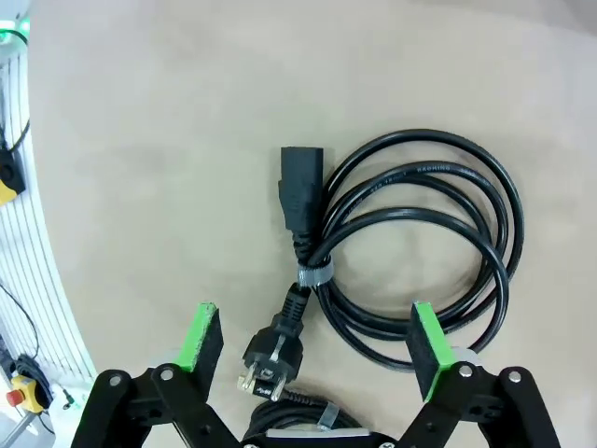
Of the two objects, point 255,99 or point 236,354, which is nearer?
point 255,99

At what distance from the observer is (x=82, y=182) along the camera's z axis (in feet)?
0.711

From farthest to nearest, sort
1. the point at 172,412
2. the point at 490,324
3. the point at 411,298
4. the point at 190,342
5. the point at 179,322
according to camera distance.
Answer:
the point at 179,322 > the point at 411,298 > the point at 490,324 > the point at 190,342 > the point at 172,412

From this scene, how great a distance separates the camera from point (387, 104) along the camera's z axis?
0.169 meters

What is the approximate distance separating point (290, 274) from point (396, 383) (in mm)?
116

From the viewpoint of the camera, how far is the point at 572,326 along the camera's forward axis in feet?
0.625

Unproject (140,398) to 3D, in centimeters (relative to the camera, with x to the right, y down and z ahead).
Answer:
(-4.8, 5.0, 8.7)

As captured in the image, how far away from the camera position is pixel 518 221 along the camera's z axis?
0.163 metres

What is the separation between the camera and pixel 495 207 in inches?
6.50

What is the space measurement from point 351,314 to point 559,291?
150mm

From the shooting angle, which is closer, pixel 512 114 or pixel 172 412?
pixel 172 412

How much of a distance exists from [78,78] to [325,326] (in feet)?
0.809

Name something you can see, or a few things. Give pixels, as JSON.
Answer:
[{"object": "tied power cable coil", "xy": [300, 182]}]

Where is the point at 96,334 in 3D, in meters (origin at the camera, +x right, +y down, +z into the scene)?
(-0.187, 0.095, 0.267)

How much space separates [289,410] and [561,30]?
31.6cm

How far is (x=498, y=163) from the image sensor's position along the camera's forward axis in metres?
0.156

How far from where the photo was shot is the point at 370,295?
0.208 metres

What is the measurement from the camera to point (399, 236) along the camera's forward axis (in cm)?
19.2
